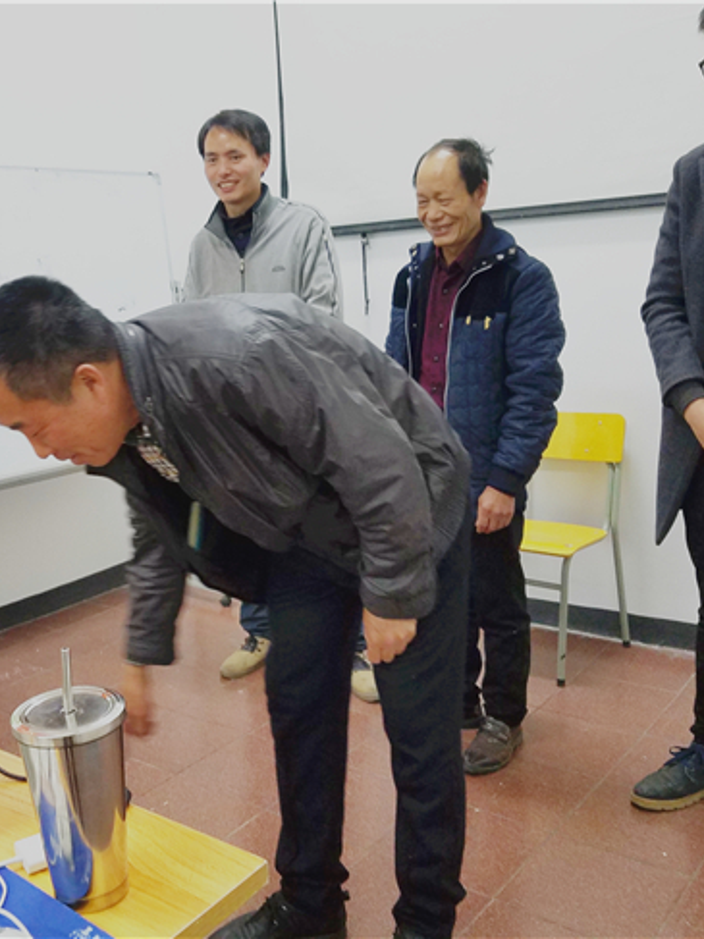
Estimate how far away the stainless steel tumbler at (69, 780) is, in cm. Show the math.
Edges: (66, 648), (79, 911)
Actual size ~ 23.0 cm
Size in the image = sqrt((79 - 66)**2 + (911 - 648)**2) = 263 px
Focal length ~ 940 px
Depth = focal length * actual size / size in the image = 940 * 23.0 / 263 = 82.2 cm
